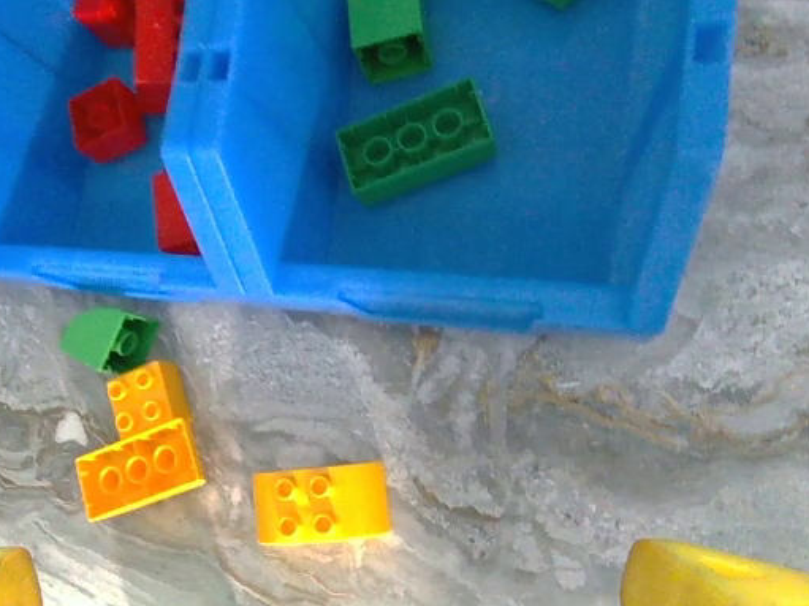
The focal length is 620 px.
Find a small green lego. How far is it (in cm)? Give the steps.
Position in the image: (106, 339)
Edge pixels: (66, 327), (148, 351)
Size in pixels = sqrt((148 - 66)^2 + (351 - 327)^2) = 85 px
Actual size ≈ 4.2 cm
Depth = focal length * actual size / size in pixels = 620 * 4.2 / 85 = 30.6 cm
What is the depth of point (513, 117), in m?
0.28
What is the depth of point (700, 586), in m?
0.08
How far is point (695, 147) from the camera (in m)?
0.15
